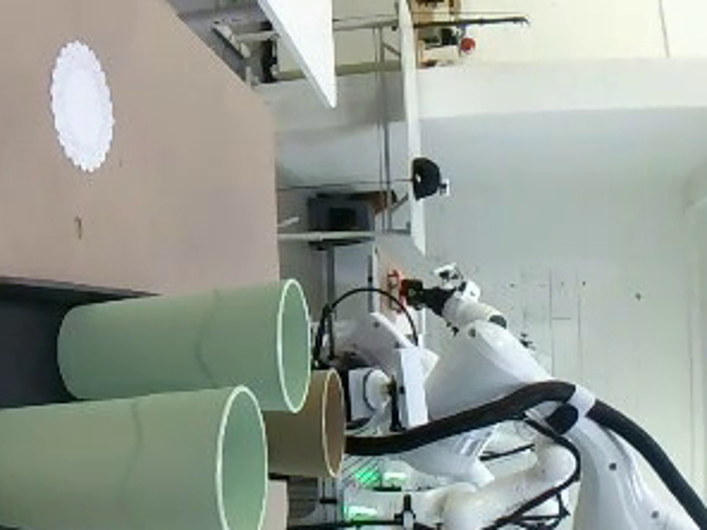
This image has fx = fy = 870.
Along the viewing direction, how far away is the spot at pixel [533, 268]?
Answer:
5.151 meters
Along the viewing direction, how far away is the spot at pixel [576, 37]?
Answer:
4.250 meters
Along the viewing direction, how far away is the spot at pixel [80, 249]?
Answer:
0.604 meters
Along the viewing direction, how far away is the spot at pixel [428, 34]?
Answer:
4.498 meters
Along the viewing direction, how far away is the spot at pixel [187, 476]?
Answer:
0.393 meters
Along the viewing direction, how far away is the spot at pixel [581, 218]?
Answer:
5.077 meters
